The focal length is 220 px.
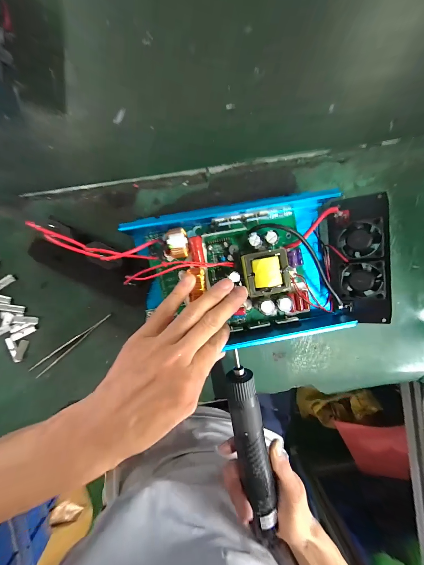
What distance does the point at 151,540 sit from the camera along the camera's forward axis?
23.4cm

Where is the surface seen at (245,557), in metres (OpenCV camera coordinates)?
(0.037, 0.305, 0.249)

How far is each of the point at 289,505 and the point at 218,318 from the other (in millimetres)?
240

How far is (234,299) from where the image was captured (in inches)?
8.29

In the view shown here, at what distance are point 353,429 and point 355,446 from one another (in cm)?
5.5

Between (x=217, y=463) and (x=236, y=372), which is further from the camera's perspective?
(x=217, y=463)

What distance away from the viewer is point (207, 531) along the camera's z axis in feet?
0.889

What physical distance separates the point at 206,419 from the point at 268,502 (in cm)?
15.8

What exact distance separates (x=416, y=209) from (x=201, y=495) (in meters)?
0.456

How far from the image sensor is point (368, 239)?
0.227 metres

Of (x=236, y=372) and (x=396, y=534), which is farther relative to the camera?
(x=396, y=534)

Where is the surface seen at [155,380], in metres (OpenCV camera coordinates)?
(-0.041, 0.072, 0.164)

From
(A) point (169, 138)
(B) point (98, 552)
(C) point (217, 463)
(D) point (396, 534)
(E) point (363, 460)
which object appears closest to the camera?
(B) point (98, 552)

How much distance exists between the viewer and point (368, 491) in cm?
76.7

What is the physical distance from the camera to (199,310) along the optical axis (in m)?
0.194

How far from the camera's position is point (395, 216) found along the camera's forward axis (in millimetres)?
277

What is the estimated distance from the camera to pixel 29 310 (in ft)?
0.867

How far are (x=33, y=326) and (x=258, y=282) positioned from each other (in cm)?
26.6

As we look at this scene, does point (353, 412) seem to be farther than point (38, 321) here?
Yes

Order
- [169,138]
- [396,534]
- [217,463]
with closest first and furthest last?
1. [217,463]
2. [169,138]
3. [396,534]

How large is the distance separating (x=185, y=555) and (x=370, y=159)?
0.480 metres

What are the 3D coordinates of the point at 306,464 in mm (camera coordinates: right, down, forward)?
(378, 726, 894)

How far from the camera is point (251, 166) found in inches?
10.60
